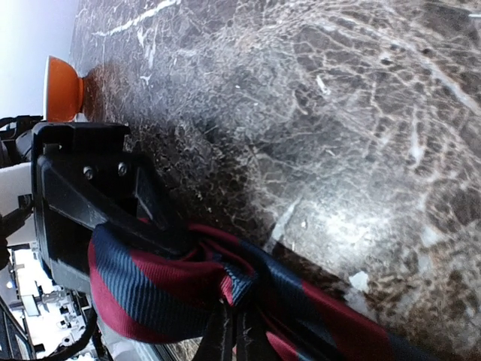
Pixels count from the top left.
fingertip distance (the striped fabric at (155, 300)) (cm): 3.3
